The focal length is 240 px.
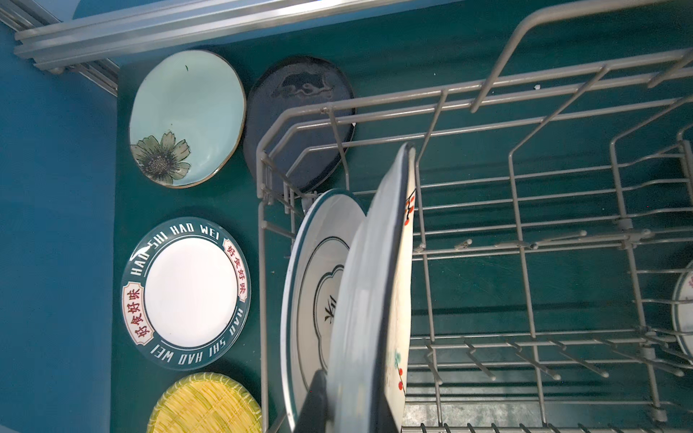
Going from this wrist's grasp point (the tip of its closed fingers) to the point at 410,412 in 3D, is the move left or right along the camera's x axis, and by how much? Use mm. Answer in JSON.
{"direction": "right", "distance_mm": 20}

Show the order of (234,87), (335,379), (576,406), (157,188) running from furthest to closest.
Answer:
(157,188) > (234,87) > (576,406) > (335,379)

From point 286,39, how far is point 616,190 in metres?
0.469

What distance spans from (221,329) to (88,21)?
0.425m

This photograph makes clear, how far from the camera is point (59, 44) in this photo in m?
0.325

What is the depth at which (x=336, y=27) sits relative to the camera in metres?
0.359

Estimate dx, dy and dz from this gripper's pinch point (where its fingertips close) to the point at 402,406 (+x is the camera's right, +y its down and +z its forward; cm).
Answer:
(1.8, -0.9, -2.7)

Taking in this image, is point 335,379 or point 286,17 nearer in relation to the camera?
point 335,379

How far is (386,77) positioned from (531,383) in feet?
1.343

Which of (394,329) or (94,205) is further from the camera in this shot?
(94,205)

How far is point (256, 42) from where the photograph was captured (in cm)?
36.9

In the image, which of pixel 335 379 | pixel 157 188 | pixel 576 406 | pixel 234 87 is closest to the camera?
pixel 335 379

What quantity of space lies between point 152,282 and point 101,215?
15.0 cm

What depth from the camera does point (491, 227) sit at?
0.988 feet

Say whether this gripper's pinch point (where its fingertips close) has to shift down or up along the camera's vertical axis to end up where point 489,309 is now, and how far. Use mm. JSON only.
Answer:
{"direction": "down", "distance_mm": 27}

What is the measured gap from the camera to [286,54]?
0.363 meters

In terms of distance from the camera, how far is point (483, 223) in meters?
0.305

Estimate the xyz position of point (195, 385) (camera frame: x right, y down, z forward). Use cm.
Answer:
(-20.1, 18.4, 33.4)

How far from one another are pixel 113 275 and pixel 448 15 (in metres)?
0.618

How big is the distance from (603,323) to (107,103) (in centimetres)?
77.9

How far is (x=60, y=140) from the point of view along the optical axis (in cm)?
36.1

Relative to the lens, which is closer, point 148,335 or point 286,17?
point 286,17

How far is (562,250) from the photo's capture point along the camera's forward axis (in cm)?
29.0

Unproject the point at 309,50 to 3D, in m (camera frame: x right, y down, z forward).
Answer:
(-0.048, -0.265, 0.361)

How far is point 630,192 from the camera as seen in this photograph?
27.9 centimetres

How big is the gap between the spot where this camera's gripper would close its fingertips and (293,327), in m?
0.045

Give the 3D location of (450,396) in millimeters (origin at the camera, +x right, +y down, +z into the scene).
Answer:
(133, 176, 297)
